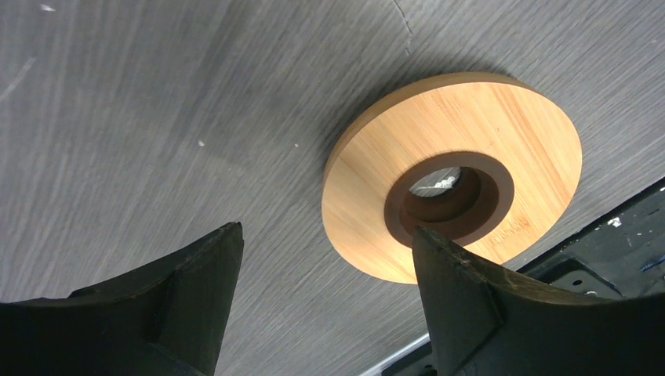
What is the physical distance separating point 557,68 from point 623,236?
13.8 centimetres

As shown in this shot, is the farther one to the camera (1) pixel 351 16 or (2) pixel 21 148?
(2) pixel 21 148

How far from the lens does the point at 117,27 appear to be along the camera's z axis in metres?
0.130

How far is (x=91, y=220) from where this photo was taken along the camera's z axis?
190 mm

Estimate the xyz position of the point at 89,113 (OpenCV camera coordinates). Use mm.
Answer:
(-109, -35, 151)

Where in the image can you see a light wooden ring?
[470,117]

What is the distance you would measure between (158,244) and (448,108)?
0.588ft

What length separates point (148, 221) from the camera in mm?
192

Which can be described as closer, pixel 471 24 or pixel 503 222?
pixel 471 24

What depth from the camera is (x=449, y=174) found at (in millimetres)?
180

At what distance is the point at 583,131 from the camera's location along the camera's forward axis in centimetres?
16.7

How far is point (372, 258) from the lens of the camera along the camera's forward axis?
0.181 m

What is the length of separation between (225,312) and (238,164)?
7.5cm

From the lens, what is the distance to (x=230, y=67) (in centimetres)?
14.1

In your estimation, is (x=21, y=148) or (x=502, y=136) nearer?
(x=502, y=136)

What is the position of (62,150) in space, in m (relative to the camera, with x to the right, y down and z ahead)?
(-0.130, -0.019, 0.162)

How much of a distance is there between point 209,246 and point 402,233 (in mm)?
97

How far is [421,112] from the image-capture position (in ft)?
0.429
